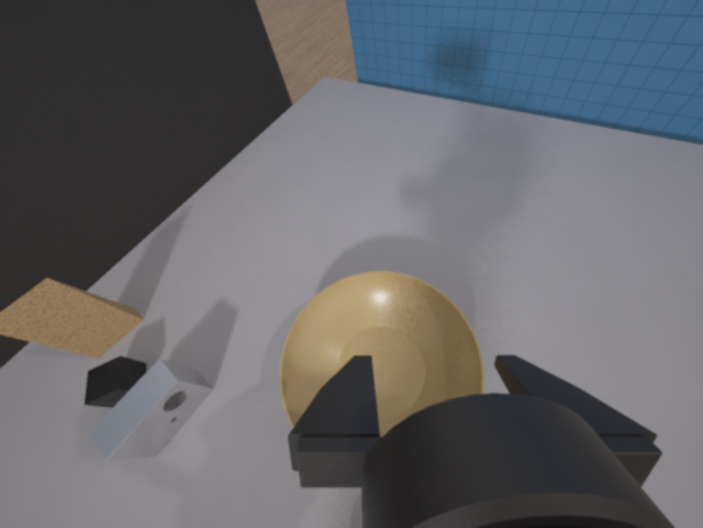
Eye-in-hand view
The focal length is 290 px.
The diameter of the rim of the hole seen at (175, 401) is 0.8 in.
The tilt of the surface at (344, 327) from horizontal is 33°.
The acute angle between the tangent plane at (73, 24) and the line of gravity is 0°.
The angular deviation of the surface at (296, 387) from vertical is 38°.
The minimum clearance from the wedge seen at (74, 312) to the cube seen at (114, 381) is 1.5 in.
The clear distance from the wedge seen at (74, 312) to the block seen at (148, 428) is 4.1 in.
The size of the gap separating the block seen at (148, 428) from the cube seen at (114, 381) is 1.1 in.
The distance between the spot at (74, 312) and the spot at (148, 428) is 5.5 in.
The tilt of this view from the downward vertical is 33°.
